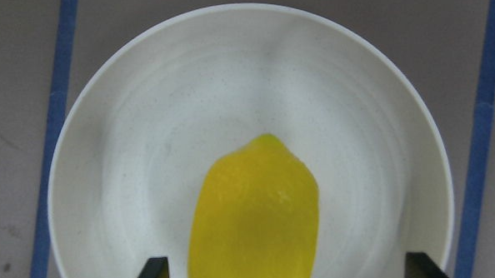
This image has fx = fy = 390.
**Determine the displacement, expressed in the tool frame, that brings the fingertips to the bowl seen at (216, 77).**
left: 3.3cm, then up: 7.7cm, then forward: 5.7cm

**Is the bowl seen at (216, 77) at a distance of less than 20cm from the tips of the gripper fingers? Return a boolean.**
true

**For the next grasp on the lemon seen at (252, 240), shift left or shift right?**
left

